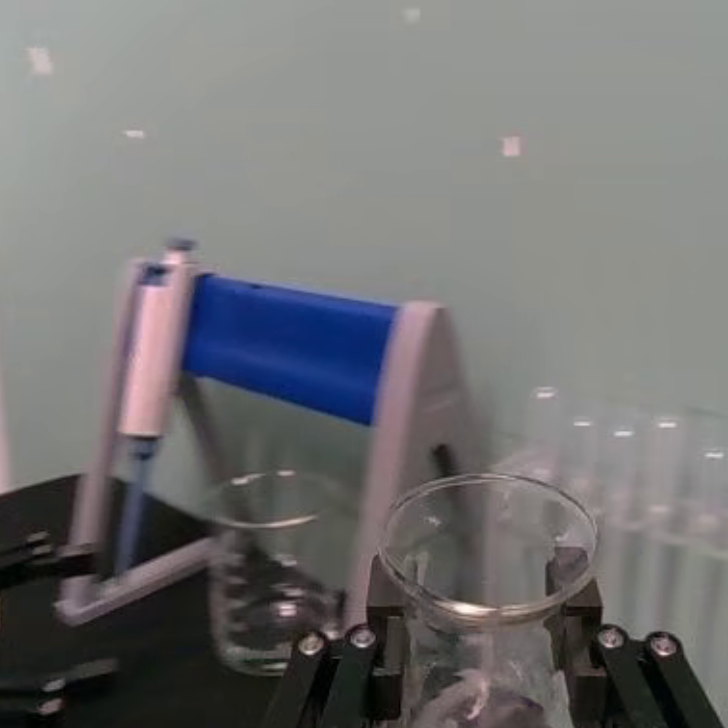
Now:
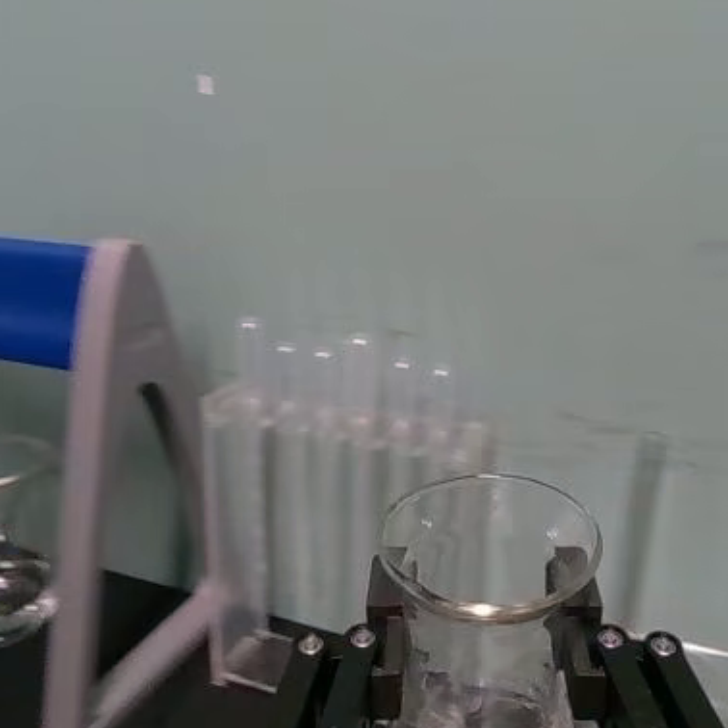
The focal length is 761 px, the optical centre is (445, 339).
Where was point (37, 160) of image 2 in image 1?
[350, 219]
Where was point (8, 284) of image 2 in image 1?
[322, 337]
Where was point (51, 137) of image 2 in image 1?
[363, 197]
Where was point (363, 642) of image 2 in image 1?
on the gripper
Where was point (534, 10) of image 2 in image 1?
out of view
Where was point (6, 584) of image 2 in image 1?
[294, 611]
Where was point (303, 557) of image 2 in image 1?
hidden
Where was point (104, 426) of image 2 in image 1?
[399, 485]
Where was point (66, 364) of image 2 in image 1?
[367, 418]
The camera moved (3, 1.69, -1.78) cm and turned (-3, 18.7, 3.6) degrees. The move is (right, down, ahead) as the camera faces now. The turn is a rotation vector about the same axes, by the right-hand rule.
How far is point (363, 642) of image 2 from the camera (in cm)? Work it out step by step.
In image 1: it moves with the camera, so can't triangulate
Estimated depth ≈ 13.6 cm
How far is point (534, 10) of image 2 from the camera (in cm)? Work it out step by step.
In image 1: out of view, so can't triangulate
Estimated depth ≈ 38.6 cm
